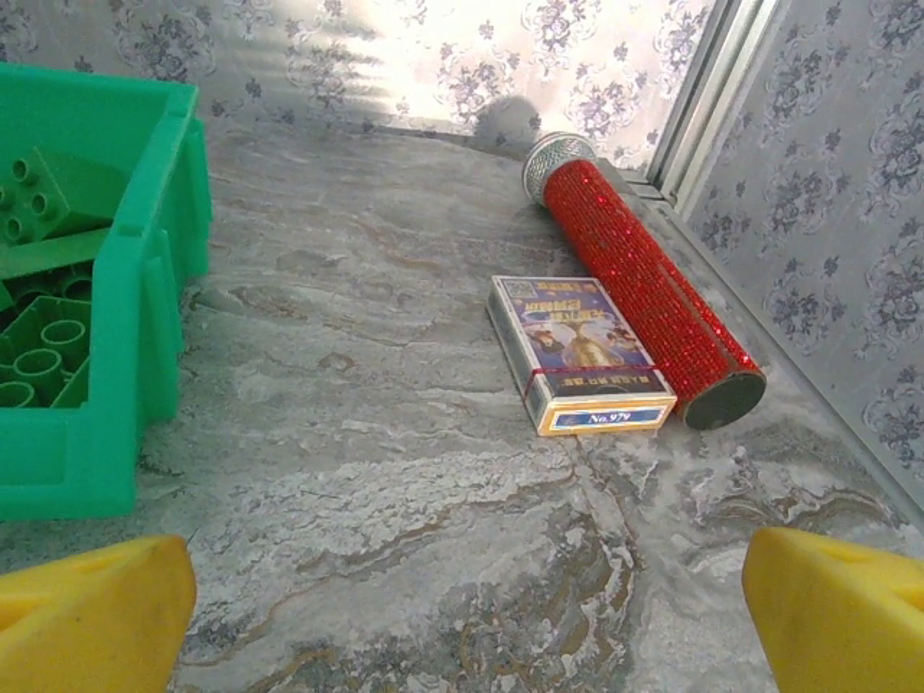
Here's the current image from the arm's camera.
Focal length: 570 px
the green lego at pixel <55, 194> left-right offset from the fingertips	Left 15.9 cm.
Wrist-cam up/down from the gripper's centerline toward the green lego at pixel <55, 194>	Up.
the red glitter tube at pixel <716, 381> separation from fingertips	16.9 cm.
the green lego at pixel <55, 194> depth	21.6 cm.
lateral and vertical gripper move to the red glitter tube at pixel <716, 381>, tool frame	Right 10.2 cm and down 3.8 cm.
